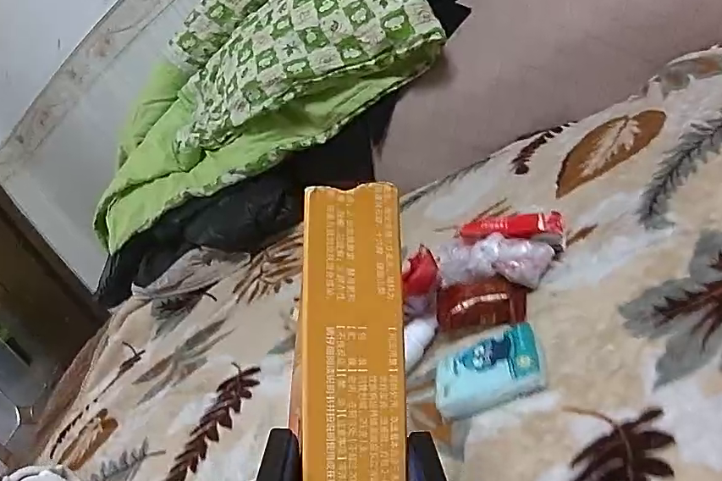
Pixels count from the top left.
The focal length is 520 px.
> Does the teal tissue pack at (491,370) fall inside the right half of the frame? Answer in JSON.
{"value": "yes"}
> The teal tissue pack at (491,370) sits toward which compass direction, west or east, if this photo was taken with the camera level and looking north? Answer in JSON.
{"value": "east"}
